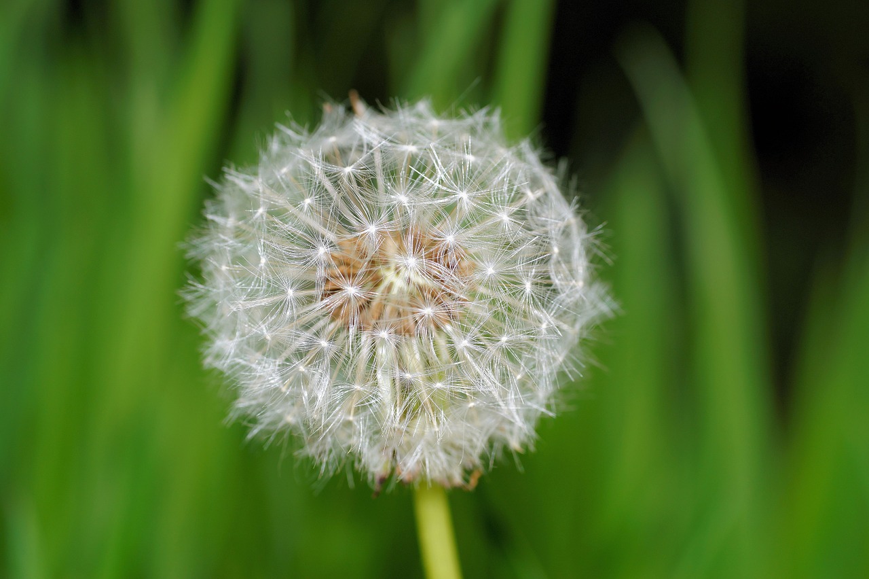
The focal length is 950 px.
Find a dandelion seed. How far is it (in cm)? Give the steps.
Position in the image: (396, 291)
Opposite edges: (194, 257), (597, 319)
Apparent size = sqrt((597 - 194)^2 + (319 - 257)^2) = 408 px
Real size ≈ 4.3 cm
Depth = focal length * real size / apparent size = 950 * 4.3 / 408 = 10.0 cm
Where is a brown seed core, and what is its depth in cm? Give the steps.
Position in the image: (397, 282)
Opposite edges: (324, 285), (470, 278)
Apparent size = sqrt((470 - 324)^2 + (285 - 278)^2) = 146 px
Real size ≈ 1.5 cm
Depth = focal length * real size / apparent size = 950 * 1.5 / 146 = 9.8 cm
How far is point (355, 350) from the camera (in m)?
0.097
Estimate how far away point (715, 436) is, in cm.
12.9
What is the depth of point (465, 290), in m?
0.096
